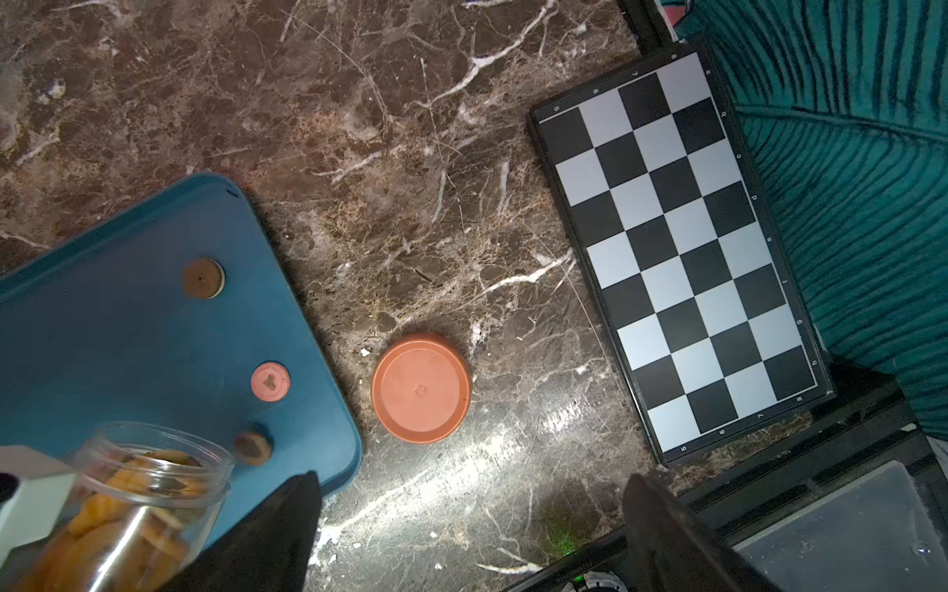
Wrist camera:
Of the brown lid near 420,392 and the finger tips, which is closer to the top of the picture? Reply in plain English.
The brown lid near 420,392 is closer to the top edge than the finger tips.

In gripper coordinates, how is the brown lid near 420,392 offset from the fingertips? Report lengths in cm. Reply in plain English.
Go 4.0 centimetres left, 8.9 centimetres down and 14.5 centimetres forward.

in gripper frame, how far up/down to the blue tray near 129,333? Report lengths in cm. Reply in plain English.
The up/down move of the end effector in its own frame that lines it up with the blue tray near 129,333 is 5.6 centimetres down.

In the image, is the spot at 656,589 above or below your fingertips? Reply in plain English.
The spot at 656,589 appears below the fingertips in the image.

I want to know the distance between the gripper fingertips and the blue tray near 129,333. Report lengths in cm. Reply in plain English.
The gap is 34.0 centimetres.

